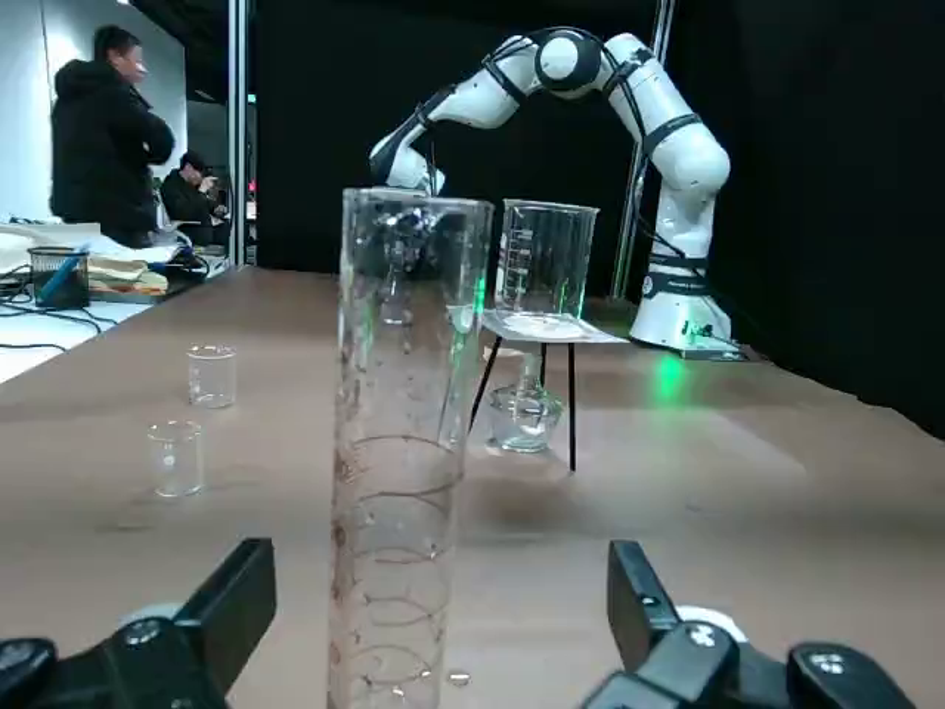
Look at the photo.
(1) Relative to the gripper's current aim, how far over and up or down is the graduated cylinder?
Solution: 0.2 in left and 1.4 in up
(2) How far away from the viewer does the graduated cylinder sit?
Solution: 5.0 in
